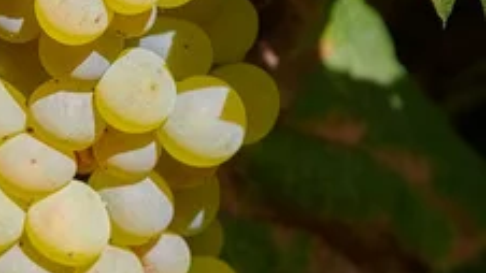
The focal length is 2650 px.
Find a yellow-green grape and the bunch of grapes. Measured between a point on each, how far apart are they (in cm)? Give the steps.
Yellow-green grape: pixel (205, 123), depth: about 47.5 cm
Bunch of grapes: pixel (65, 170), depth: about 47.2 cm
Gap in the image plane: about 2.7 cm
Depth gap = 47.5 - 47.2 = 0.3 cm
Distance = sqrt(gap in the image plane^2 + depth gap^2) = sqrt(2.7^2 + 0.3^2) = 2.7 cm
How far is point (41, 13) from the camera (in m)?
0.460
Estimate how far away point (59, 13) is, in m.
0.457
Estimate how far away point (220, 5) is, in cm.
49.0
